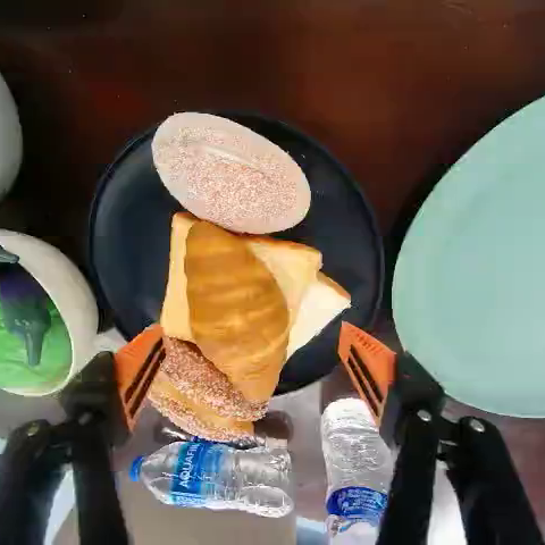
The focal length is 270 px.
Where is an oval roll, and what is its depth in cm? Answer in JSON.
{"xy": [233, 172], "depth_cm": 15.6}
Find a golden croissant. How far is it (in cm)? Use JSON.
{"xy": [237, 298], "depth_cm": 16.7}
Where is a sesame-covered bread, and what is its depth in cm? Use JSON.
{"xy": [196, 397], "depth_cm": 22.3}
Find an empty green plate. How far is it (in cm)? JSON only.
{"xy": [513, 262], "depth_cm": 19.5}
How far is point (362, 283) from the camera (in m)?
0.219
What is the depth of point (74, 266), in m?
0.252
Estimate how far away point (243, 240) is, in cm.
18.6
